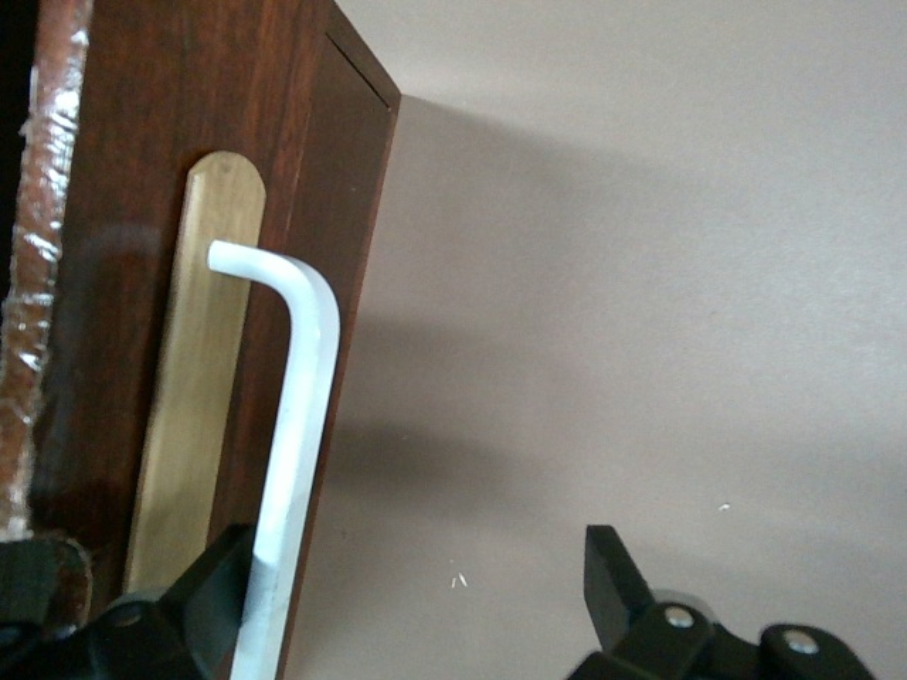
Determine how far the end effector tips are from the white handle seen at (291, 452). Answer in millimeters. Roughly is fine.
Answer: about 58 mm
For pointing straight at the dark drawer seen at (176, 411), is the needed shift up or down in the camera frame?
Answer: up
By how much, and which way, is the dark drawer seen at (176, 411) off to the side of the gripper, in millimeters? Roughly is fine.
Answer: left 63 mm
